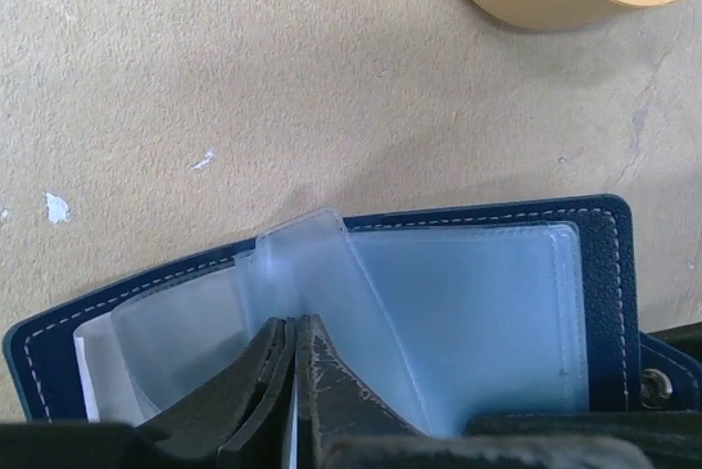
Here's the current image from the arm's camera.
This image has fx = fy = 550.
From the hand's current position, the shiny metal snap @ column 657, row 389 is to the right.
